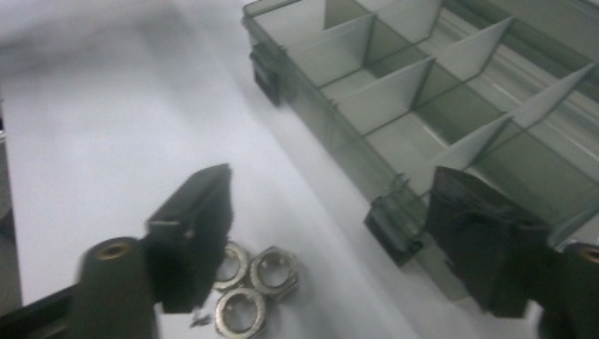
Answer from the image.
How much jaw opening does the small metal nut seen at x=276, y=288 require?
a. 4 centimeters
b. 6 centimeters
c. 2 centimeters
c
